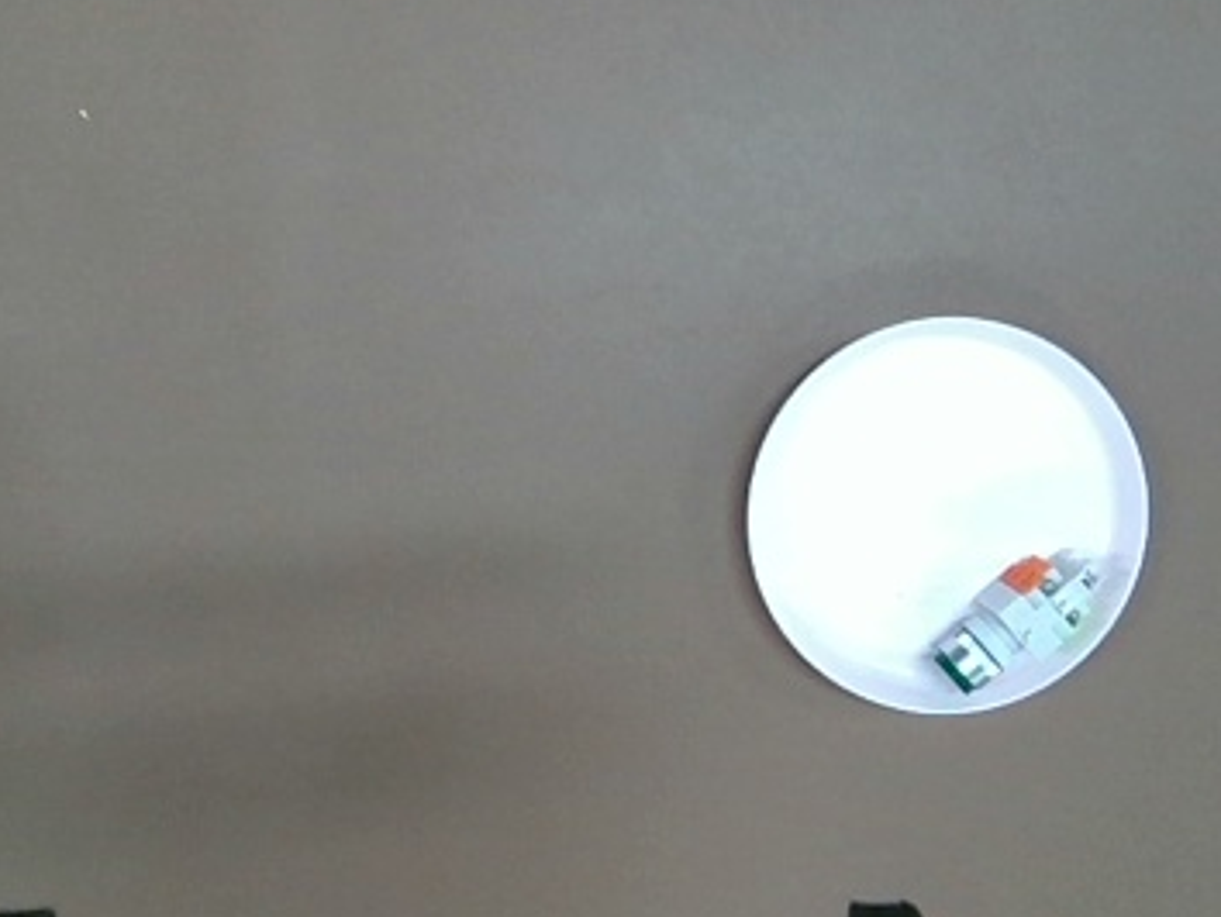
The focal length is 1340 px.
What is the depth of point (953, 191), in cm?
62.1
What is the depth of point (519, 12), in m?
0.619
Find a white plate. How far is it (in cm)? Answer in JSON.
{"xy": [953, 449], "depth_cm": 62.5}
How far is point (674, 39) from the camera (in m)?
0.618
